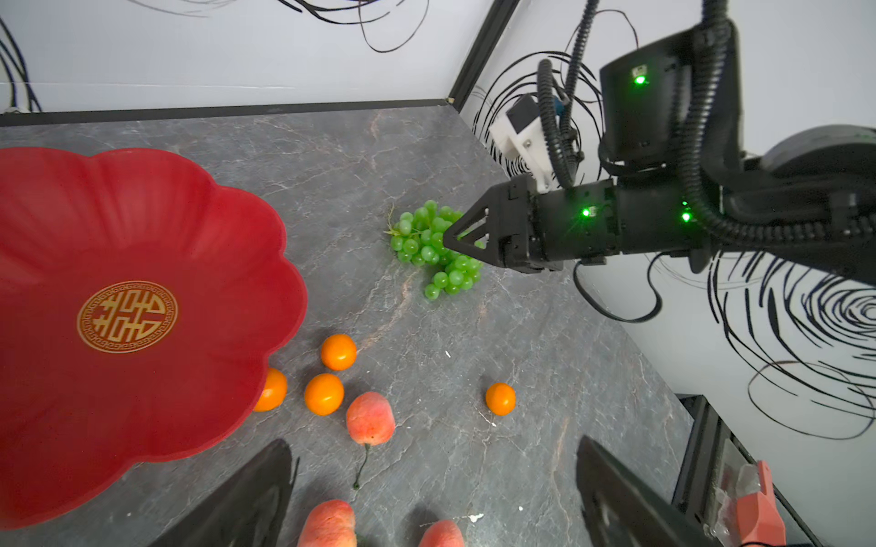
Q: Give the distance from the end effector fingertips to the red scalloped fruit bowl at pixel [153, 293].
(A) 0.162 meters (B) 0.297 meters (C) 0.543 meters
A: B
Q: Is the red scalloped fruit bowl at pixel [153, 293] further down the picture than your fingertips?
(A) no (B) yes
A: A
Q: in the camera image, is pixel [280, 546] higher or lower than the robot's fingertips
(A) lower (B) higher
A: A
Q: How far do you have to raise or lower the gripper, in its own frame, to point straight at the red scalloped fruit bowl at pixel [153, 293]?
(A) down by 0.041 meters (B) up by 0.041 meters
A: A
